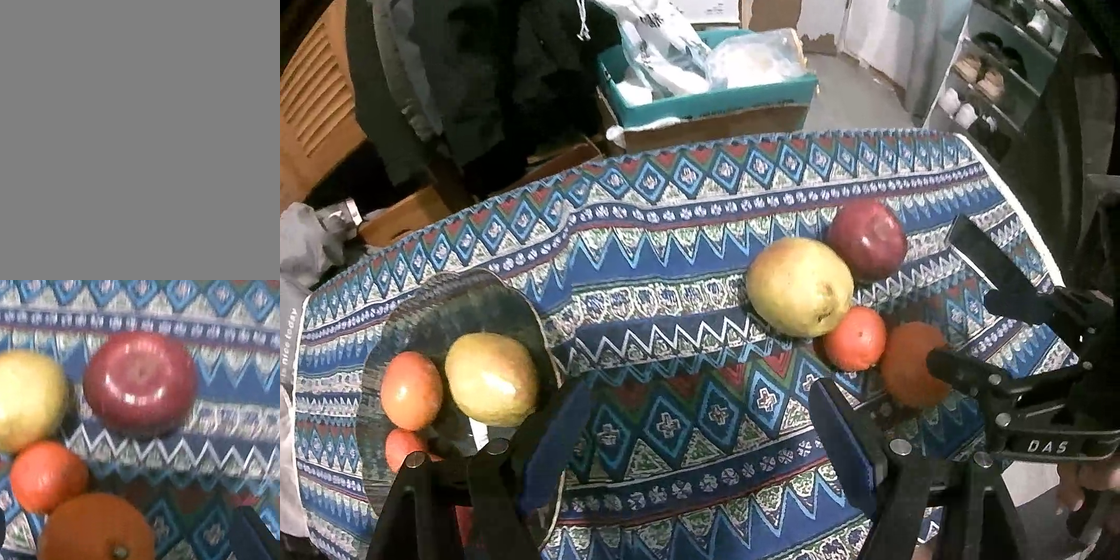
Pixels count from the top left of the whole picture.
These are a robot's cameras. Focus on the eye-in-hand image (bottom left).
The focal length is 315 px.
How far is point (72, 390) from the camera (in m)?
0.243
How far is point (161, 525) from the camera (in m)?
0.195
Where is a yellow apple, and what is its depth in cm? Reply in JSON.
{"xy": [15, 407], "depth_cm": 16.7}
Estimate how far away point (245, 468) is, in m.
0.208
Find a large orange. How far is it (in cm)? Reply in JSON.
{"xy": [97, 552], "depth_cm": 13.7}
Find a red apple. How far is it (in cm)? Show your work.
Location: (142, 381)
Edges: (82, 384), (198, 384)
Apparent size = 198 - 82 = 116 px
Physical size ≈ 7.0 cm
Depth = focal length * physical size / apparent size = 315 * 7.0 / 116 = 19.0 cm
